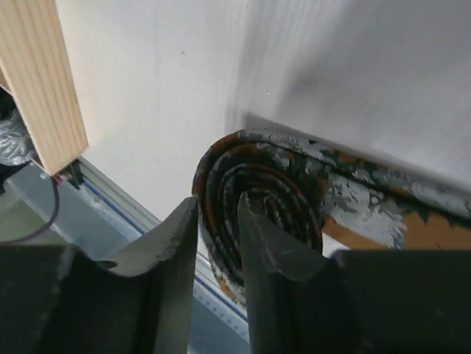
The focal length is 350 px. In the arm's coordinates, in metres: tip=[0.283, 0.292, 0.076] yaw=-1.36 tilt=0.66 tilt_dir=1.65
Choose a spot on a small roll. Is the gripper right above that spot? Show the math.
Small roll: at (266, 181)
Going straight down, the gripper lands at: (272, 127)
Error right in the image ≈ 0.009 m
Error up in the image ≈ -0.020 m
Image right, in the arm's axes = (cos(yaw), sin(yaw)) = (cos(-1.36), sin(-1.36)) = (0.209, -0.978)
Image up, in the arm's axes = (-sin(yaw), cos(yaw)) = (0.978, 0.209)
Move = error right · image right + error up · image up = 0.009 · (0.209, -0.978) + (-0.020) · (0.978, 0.209) = (-0.018, -0.013) m
Goal = tip + move = (0.283, 0.292) + (-0.018, -0.013) = (0.265, 0.279) m
Length of the move = √((-0.018)² + (-0.013)²) = 0.022 m
Lined up (within 0.02 m)? 0.022 ≥ 0.02, so no
